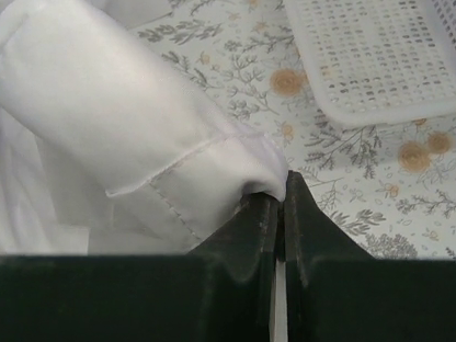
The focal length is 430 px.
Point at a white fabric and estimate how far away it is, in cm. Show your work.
Pixel: (56, 61)
Opposite edges: (89, 174), (171, 67)
Size in pixels = sqrt((171 - 89)**2 + (174 - 67)**2) = 135 px
Actual size ~ 3.7 cm
Distance = focal length * actual size / size in pixels = 430 * 3.7 / 135 = 11.8 cm
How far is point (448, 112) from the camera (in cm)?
43.3
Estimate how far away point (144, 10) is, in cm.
56.7
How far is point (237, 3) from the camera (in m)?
0.59
